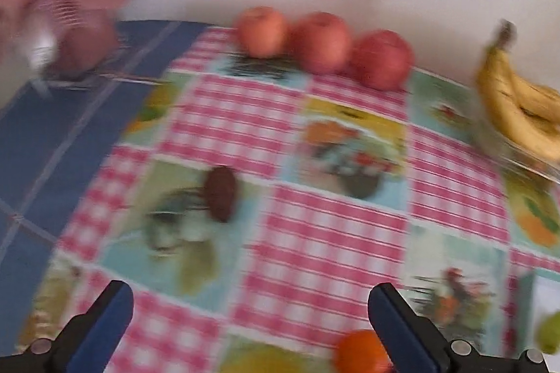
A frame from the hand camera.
how long is the dark brown fruit at (x=219, y=191) actually, not in the image
A) 4 cm
B) 8 cm
Answer: A) 4 cm
Camera-to-orange at (x=361, y=354) range?
A) 28 cm
B) 16 cm
C) 51 cm
D) 93 cm
Answer: B) 16 cm
Determine the distance from the orange at (x=361, y=354) to the dark brown fruit at (x=219, y=191).
A) 9 cm
B) 25 cm
C) 15 cm
Answer: C) 15 cm
